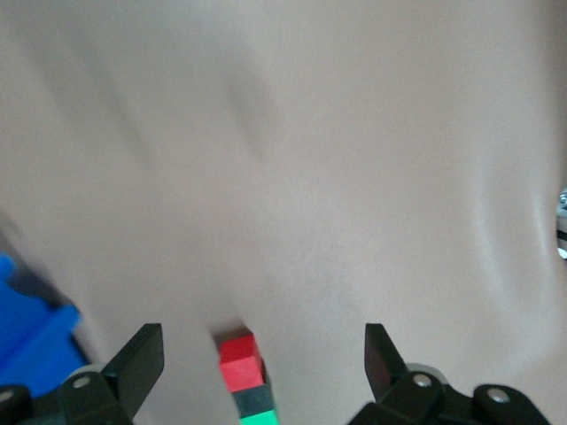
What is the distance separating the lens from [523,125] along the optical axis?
1.033ft

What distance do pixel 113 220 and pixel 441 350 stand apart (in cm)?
36.3

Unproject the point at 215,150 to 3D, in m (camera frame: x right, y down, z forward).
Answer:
(-0.060, -0.056, 0.295)

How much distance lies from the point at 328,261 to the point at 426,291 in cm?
11.1

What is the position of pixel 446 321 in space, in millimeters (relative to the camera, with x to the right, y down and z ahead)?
(173, 114, 367)

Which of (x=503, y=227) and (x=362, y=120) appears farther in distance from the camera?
(x=503, y=227)

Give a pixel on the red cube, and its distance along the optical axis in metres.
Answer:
[239, 362], 0.311 metres

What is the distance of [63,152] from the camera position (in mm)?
284

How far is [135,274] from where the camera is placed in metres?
0.320

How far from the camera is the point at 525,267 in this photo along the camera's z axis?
0.358 metres

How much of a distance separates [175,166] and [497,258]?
0.330 m

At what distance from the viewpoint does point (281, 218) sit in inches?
12.59

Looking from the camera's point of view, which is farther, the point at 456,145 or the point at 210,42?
the point at 456,145

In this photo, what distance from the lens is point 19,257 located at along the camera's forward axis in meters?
0.304

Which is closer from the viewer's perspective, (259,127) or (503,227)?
(259,127)

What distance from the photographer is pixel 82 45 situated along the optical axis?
0.263m

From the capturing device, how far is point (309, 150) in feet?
0.993

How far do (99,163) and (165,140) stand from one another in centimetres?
5.9
